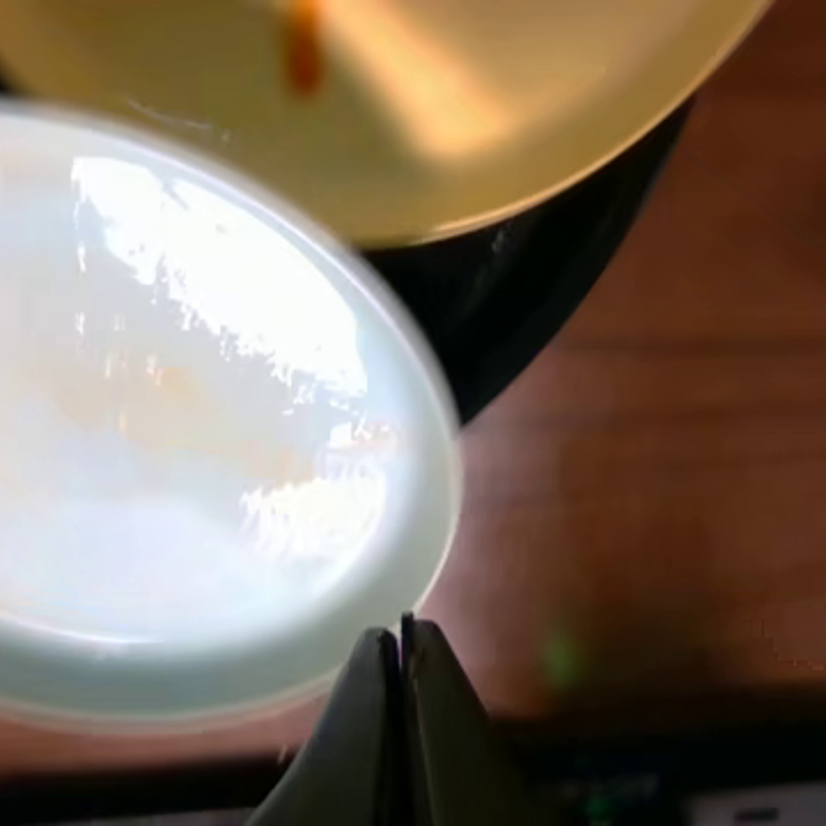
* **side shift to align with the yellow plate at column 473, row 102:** Right 22 millimeters
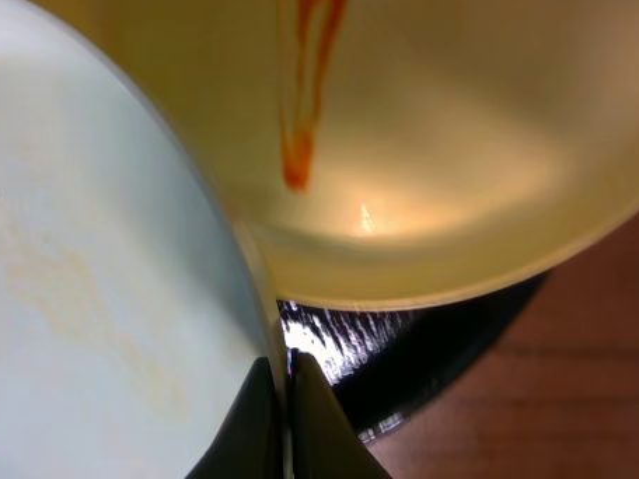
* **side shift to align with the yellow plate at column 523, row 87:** Right 73 millimeters
